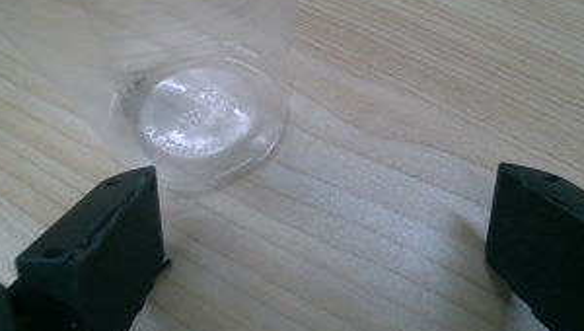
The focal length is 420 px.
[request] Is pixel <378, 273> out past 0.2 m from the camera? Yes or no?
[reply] No
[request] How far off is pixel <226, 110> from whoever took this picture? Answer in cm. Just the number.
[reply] 12.0
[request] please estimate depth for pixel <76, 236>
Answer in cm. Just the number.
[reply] 6.1
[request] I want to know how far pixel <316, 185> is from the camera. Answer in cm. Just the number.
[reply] 11.1
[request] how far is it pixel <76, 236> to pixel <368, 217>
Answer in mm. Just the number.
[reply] 68
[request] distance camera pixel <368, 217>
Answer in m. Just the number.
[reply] 0.107
